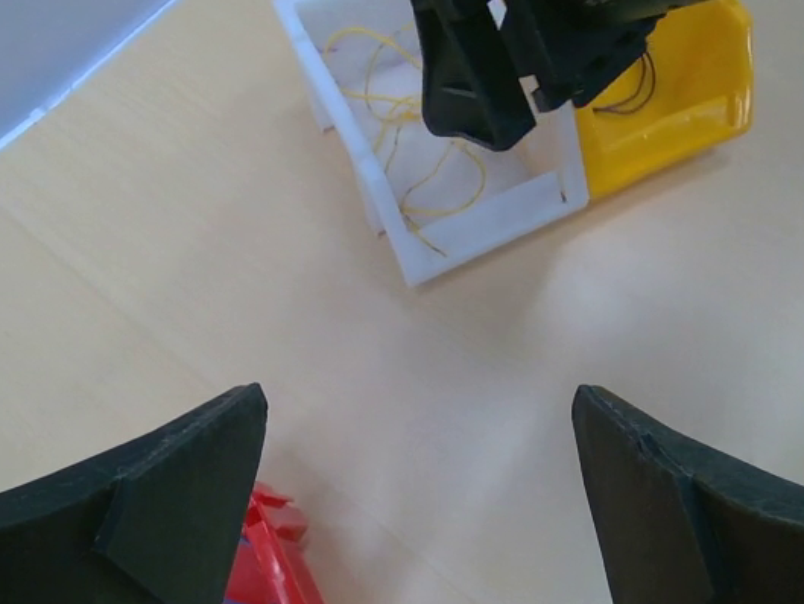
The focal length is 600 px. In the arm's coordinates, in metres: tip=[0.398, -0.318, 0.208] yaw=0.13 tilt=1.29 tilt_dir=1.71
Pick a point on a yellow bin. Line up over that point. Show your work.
Yellow bin: pixel (696, 108)
Where the gripper would land: (445, 496)
Offset right in the picture ~ 0.154 m
Offset up in the picture ~ 0.216 m
Picture right, in the arm's axes = (cos(yaw), sin(yaw)) = (cos(0.13), sin(0.13)) = (0.992, 0.130)
Picture up, in the arm's axes = (-sin(yaw), cos(yaw)) = (-0.130, 0.992)
Move = offset right * picture right + offset up * picture up = 0.154 * (0.992, 0.130) + 0.216 * (-0.130, 0.992) = (0.125, 0.234) m
New position = tip + move = (0.398, -0.318) + (0.125, 0.234) = (0.523, -0.084) m
Length of the move = sqrt(0.125**2 + 0.234**2) = 0.265 m
Lined up before moving (within 0.02 m)? 0.265 >= 0.02, so no
